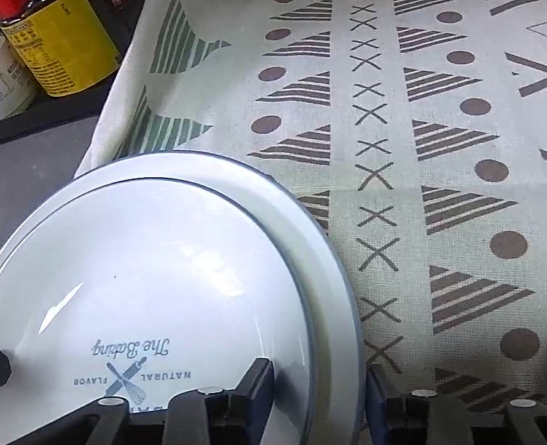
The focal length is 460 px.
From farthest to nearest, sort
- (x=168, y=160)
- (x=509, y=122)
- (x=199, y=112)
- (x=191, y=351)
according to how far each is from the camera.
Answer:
(x=199, y=112), (x=509, y=122), (x=168, y=160), (x=191, y=351)

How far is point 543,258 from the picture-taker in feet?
0.592

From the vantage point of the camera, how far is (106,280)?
0.674 feet

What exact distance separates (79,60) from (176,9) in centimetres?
7.7

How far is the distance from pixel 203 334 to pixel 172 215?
5.3 centimetres

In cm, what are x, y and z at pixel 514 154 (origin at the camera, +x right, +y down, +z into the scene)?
(12.3, -3.8, 21.2)

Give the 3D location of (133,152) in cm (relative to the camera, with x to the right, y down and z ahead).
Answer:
(-8.8, -4.4, 27.7)

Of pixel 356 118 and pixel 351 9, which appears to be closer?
pixel 356 118

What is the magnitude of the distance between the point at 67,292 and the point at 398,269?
0.157 m

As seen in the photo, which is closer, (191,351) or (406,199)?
(191,351)

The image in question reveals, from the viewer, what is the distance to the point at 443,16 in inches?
11.08

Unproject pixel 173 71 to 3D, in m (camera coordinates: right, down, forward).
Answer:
(-0.072, -0.106, 0.305)

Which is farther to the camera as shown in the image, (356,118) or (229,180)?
(356,118)

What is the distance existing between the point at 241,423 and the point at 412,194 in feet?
0.498

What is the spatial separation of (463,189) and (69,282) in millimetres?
197

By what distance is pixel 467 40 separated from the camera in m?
0.264

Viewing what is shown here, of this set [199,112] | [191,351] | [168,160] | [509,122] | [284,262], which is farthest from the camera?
[199,112]

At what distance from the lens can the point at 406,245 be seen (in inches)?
7.90

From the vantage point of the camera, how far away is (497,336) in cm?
17.0

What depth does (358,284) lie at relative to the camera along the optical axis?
7.73 inches

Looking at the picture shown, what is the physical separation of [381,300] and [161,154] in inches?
4.63

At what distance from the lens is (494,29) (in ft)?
0.866

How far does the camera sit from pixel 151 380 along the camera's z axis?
0.178 meters
